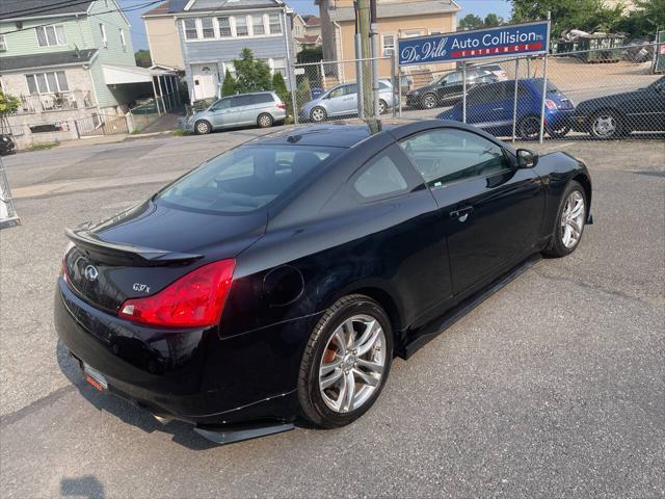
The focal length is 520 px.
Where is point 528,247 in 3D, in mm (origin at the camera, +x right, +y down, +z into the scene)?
(1575, -13, 4184)

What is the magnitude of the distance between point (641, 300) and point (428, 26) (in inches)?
1296

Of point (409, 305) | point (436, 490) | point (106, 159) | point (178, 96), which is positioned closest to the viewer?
point (436, 490)

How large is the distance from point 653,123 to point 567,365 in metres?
10.1

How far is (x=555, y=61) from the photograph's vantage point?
36.7 meters

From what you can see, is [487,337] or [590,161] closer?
[487,337]

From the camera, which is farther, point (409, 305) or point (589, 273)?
point (589, 273)

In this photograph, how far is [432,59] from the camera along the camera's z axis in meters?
13.8

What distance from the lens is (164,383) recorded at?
230cm

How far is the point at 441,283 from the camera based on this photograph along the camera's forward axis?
3.27 m

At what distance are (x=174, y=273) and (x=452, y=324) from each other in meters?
2.01

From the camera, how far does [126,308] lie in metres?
2.36

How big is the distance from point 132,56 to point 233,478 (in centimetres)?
4519

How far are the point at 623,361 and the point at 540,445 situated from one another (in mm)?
1049

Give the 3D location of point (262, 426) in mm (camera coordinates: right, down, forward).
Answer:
(-337, 850, 2496)

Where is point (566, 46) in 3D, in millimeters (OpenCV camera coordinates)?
(19045, -16511, 42281)

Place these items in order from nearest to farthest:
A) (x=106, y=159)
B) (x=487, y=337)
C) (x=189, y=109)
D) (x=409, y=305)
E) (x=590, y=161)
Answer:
(x=409, y=305) → (x=487, y=337) → (x=590, y=161) → (x=106, y=159) → (x=189, y=109)

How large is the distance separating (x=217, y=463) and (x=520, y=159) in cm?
306

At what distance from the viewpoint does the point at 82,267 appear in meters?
2.69

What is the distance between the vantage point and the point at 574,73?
101ft

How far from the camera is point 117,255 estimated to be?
7.98ft

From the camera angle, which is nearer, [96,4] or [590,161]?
[590,161]

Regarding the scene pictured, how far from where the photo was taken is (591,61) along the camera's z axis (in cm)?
3206
